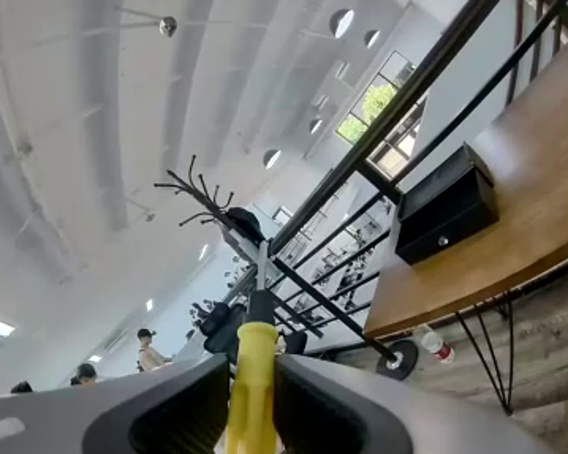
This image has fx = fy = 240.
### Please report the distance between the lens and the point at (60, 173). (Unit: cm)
Maybe 229.2 centimetres.

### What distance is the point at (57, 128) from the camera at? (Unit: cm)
I'd estimate 195.2 centimetres.

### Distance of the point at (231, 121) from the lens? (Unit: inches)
It's about 194.2 inches away.

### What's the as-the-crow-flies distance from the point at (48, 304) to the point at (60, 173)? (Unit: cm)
Best guess: 249.9 centimetres.

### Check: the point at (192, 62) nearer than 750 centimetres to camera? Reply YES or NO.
YES.

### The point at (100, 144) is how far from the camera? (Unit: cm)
Close to 263.2 centimetres.

